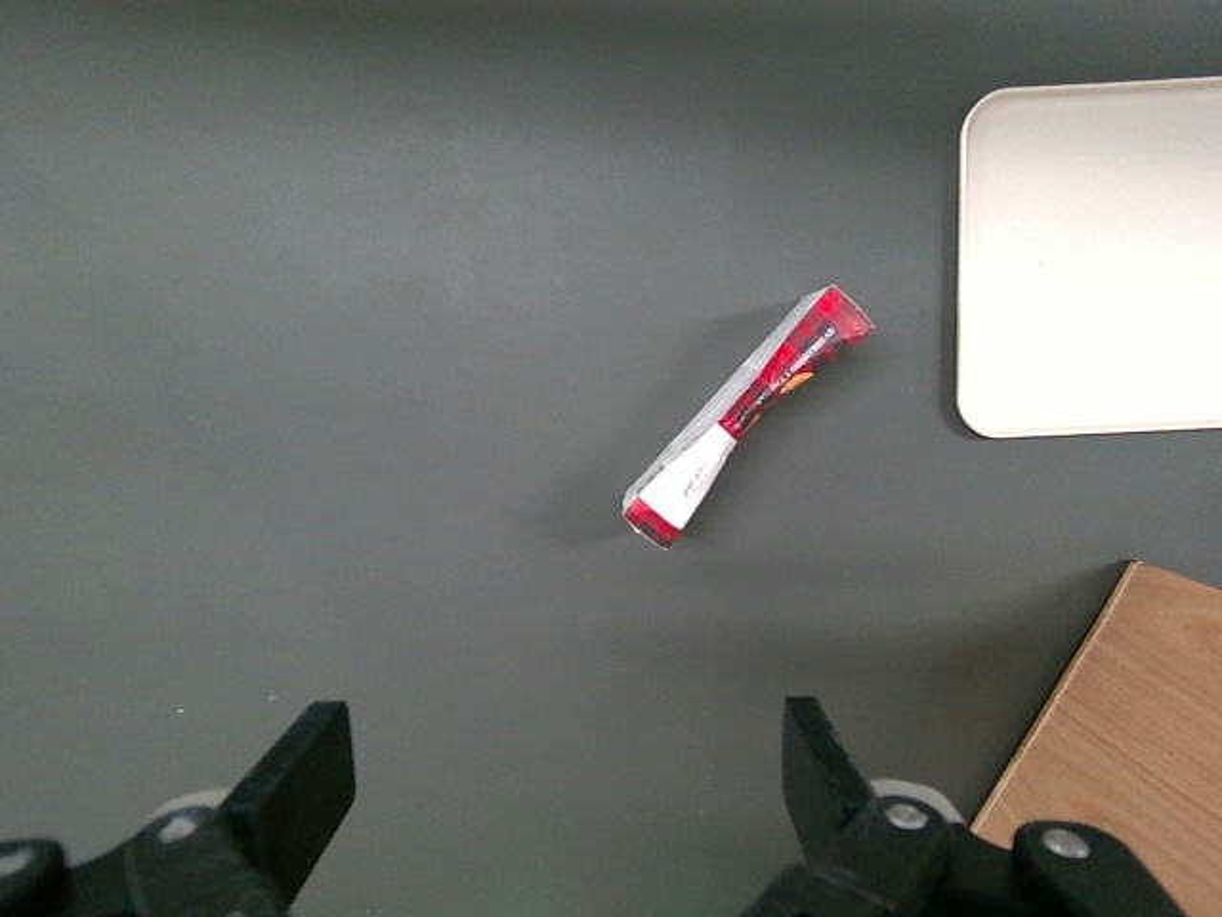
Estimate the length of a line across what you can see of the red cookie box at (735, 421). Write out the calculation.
Physical size ≈ 21.3 cm
Opposite edges: (635, 530), (850, 298)
Size in the image = √((850 - 635)² + (530 - 298)²) = 316 px
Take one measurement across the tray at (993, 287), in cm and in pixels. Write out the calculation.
Physical size ≈ 26.7 cm
Opposite edges: (1088, 85), (1088, 432)
Size in the image = 432 - 85 = 347 px
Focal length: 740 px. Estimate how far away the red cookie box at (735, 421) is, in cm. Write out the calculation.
Depth = focal length · physical size / size in the image = 740 · 21.3 / 316 = 49.9 cm
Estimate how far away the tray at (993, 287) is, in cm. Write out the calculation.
Depth = focal length · physical size / size in the image = 740 · 26.7 / 347 = 56.9 cm
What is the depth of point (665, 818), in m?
0.654
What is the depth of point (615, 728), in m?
0.642
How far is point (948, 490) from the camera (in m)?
0.609
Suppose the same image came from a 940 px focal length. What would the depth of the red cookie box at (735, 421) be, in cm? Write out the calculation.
Depth = focal length · physical size / size in the image = 940 · 21.3 / 316 = 63.4 cm
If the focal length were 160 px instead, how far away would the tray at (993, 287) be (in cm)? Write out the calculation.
Depth = focal length · physical size / size in the image = 160 · 26.7 / 347 = 12.3 cm
